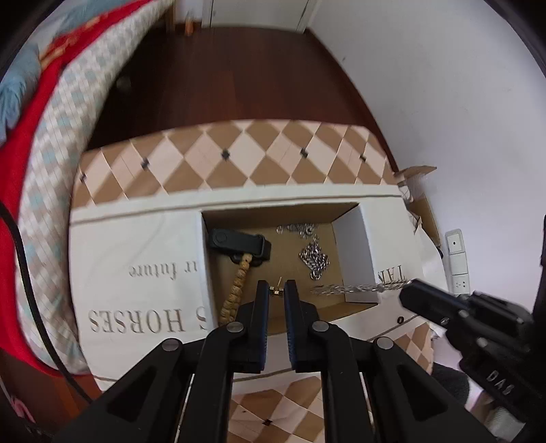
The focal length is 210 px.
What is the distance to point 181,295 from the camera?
0.223m

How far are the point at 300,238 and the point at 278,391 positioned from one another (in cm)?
21.1

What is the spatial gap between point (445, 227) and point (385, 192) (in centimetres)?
61.0

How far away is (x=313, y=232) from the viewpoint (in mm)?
281

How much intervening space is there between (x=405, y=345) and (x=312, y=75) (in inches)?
56.92

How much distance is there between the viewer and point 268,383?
217 millimetres

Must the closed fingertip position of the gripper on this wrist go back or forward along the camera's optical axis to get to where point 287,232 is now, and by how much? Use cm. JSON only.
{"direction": "forward", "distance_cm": 14.2}

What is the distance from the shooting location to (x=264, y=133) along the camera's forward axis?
0.305 m

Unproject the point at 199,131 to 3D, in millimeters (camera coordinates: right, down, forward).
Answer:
(-114, -154, 281)

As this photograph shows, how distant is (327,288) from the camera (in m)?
0.257

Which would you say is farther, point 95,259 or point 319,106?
point 319,106

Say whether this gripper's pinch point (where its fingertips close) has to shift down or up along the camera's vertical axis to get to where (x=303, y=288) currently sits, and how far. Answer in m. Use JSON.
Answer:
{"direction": "down", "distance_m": 0.038}

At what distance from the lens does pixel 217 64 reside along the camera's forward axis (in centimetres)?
91.6

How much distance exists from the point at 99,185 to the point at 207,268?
0.226 metres

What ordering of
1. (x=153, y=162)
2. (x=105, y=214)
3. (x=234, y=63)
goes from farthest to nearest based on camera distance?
1. (x=234, y=63)
2. (x=153, y=162)
3. (x=105, y=214)

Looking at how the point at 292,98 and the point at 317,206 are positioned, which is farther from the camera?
the point at 292,98

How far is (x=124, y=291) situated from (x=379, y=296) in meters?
0.302

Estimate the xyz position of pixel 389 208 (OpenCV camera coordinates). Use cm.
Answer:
(20.3, -4.1, 33.0)

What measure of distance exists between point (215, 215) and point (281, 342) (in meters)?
0.172

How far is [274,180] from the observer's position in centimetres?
28.8

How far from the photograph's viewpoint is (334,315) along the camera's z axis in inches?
8.25

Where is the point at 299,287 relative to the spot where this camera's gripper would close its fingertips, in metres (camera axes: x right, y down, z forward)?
(0.031, 0.036, 0.127)

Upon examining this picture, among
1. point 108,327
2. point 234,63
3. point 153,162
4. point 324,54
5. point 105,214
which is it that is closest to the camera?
point 108,327

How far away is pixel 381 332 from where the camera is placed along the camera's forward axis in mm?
269

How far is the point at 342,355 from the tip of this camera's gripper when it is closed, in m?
0.075

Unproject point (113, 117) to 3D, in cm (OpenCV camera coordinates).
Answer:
(-79.5, -56.5, 69.3)

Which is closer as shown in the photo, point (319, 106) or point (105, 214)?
point (105, 214)
